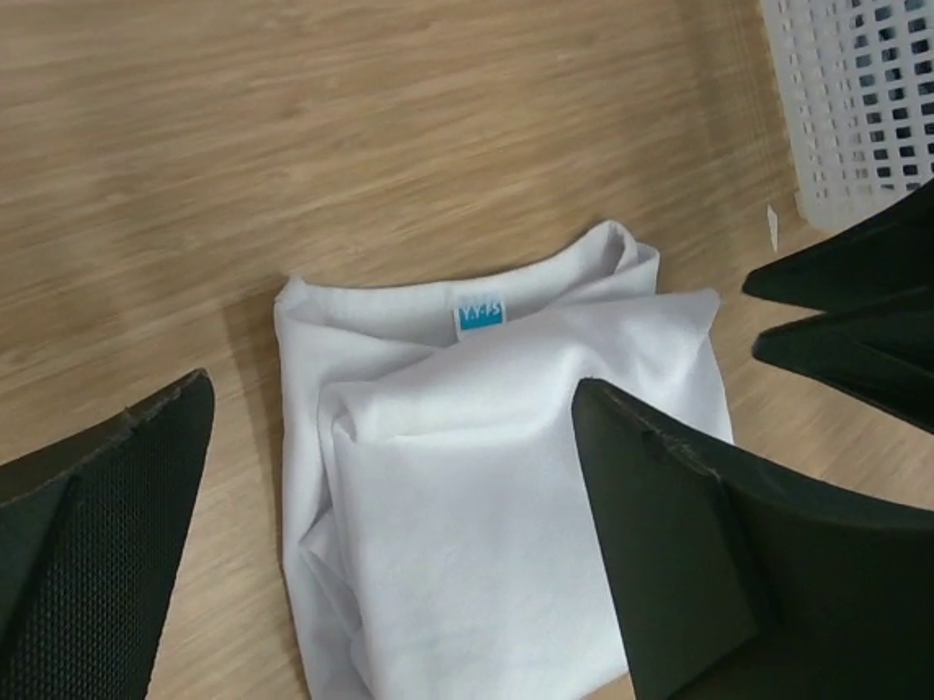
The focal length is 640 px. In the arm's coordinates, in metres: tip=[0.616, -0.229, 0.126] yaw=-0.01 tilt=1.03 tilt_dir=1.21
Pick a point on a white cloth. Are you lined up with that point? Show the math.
White cloth: pixel (446, 578)
Spot straight below the gripper: (285, 377)
Gap right in the picture: about 0.051 m
Gap up in the picture: about -0.069 m
Picture right, in the arm's axes = (cos(yaw), sin(yaw)) = (cos(-0.01), sin(-0.01)) = (1.000, -0.010)
Picture up, in the arm's axes = (-sin(yaw), cos(yaw)) = (0.010, 1.000)
Move = gap right * picture right + gap up * picture up = 0.051 * (1.000, -0.010) + (-0.069) * (0.010, 1.000) = (0.050, -0.070) m
Goal = tip + move = (0.616, -0.229) + (0.050, -0.070) = (0.666, -0.299) m
Length of the move = sqrt(0.050^2 + (-0.070)^2) = 0.086 m
Lined up (within 0.02 m)? 0.086 >= 0.02, so no
